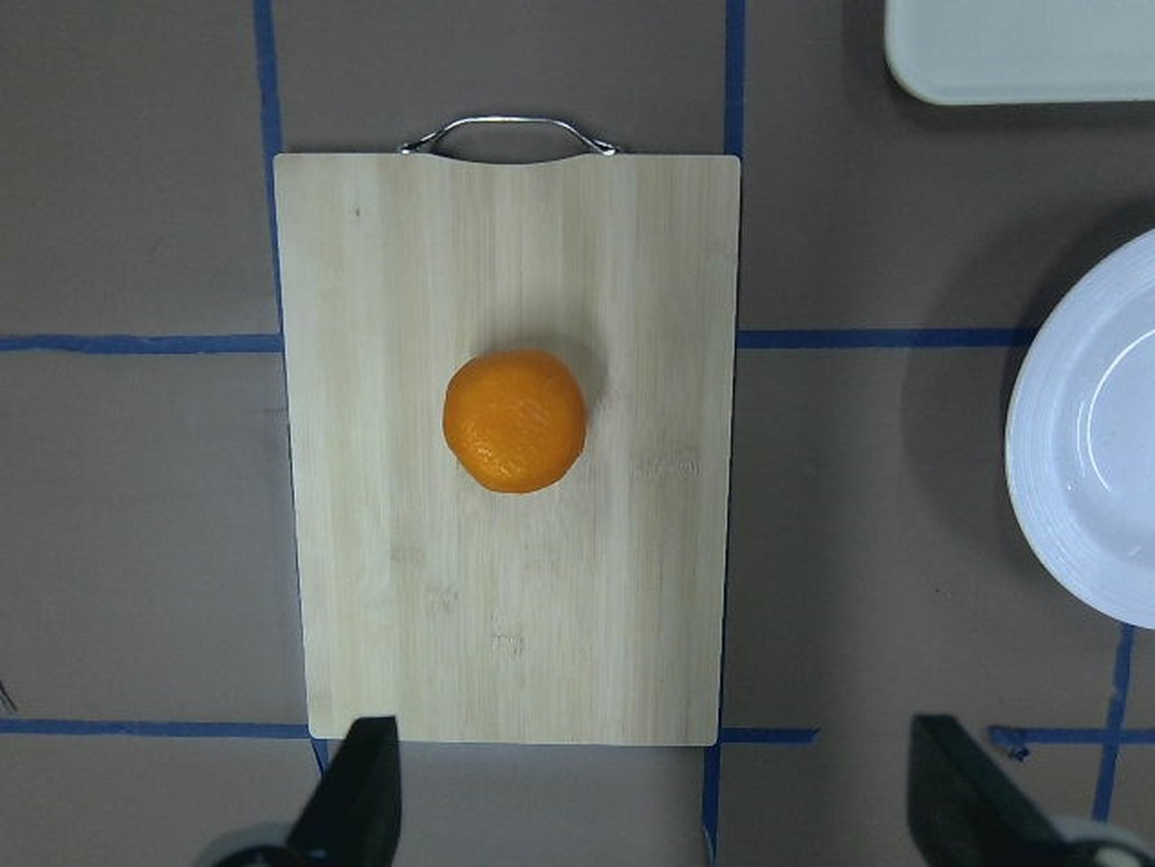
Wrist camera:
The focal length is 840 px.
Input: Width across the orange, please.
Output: 6.9 cm
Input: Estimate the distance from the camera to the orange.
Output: 38.6 cm
